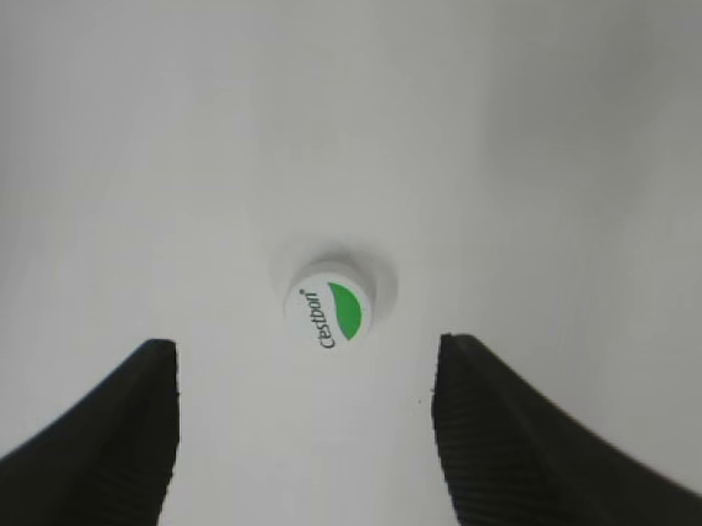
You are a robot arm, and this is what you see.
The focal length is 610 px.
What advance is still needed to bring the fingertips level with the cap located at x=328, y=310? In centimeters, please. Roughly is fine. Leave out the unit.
8
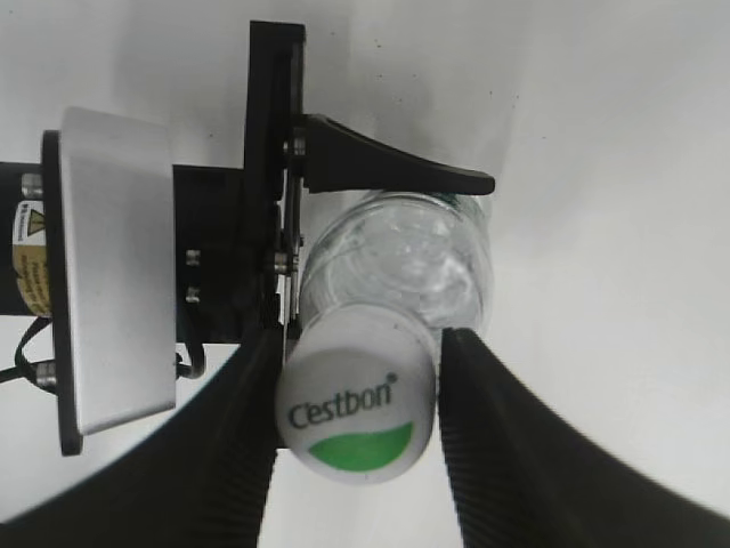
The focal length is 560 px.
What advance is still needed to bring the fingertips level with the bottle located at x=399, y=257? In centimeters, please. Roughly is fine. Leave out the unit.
4
